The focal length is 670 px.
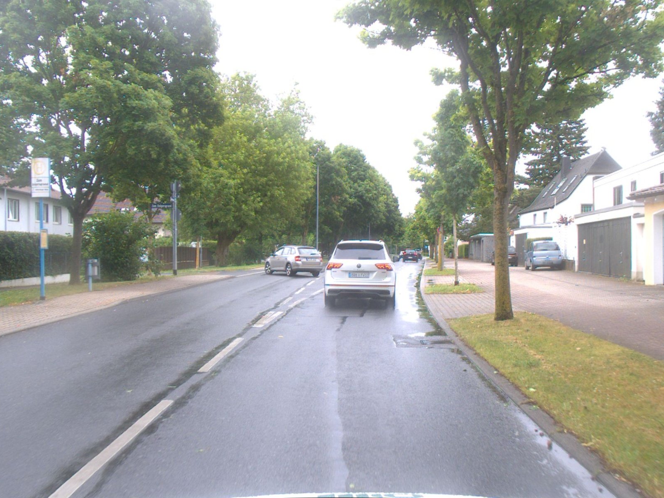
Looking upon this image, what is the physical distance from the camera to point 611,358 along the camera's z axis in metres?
8.00

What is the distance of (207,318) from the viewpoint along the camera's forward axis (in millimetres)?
13942

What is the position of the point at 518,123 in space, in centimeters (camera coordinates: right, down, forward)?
(336, -216, 1203)

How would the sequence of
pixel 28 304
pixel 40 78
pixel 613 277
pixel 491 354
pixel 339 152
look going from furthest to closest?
pixel 339 152 → pixel 613 277 → pixel 40 78 → pixel 28 304 → pixel 491 354

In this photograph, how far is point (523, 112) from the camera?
472 inches

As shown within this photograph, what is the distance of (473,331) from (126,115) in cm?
1338

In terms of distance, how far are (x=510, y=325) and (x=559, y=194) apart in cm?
6391

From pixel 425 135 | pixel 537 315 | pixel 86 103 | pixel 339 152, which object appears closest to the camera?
pixel 537 315

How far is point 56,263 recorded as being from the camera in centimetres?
3101

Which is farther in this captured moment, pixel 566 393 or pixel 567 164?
pixel 567 164

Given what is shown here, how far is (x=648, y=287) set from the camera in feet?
63.3

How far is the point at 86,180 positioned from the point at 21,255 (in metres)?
7.92

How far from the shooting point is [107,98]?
19.6 meters

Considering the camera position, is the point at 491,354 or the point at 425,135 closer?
the point at 491,354

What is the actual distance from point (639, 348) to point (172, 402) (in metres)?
5.80

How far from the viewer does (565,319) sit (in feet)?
40.4

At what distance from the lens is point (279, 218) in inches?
2070

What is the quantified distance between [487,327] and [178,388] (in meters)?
6.28

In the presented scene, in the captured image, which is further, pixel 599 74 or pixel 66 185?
pixel 66 185

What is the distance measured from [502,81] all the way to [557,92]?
3.90ft

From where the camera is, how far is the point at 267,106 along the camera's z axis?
185 ft

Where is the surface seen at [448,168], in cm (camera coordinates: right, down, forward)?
(416, -274, 2397)

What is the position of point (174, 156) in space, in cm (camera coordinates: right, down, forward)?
(-503, -282, 2135)
